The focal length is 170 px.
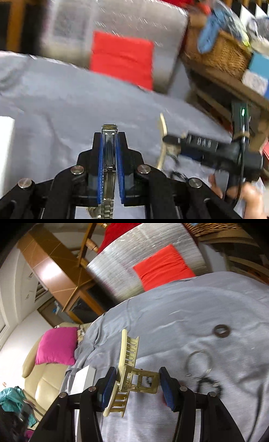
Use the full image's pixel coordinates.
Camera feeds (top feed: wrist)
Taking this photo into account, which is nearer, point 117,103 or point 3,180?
point 3,180

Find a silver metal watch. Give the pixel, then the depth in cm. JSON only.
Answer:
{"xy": [105, 209], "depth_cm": 10.7}

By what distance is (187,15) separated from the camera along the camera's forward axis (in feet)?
3.298

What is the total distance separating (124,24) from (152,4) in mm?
248

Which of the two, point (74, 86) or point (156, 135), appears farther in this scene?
point (74, 86)

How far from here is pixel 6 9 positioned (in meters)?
0.599

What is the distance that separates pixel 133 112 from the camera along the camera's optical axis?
2.167ft

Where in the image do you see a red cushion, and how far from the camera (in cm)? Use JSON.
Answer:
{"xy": [120, 59], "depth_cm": 97.5}

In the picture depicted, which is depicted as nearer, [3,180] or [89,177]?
[89,177]

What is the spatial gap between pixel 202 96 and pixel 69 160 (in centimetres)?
113.9

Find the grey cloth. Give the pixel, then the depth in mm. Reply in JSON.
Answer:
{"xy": [58, 103], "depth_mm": 561}

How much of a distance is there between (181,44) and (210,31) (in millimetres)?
370

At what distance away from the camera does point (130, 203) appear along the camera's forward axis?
69mm

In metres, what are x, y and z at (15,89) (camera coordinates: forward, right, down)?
(0.526, -0.454, -0.069)

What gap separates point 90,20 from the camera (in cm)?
94.6

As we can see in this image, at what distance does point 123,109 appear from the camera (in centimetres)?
65.9

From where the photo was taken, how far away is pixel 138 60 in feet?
3.327

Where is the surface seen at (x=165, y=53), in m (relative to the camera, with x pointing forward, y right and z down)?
(1.145, 0.230, -0.393)

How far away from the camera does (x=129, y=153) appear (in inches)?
3.85

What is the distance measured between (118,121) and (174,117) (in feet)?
0.888
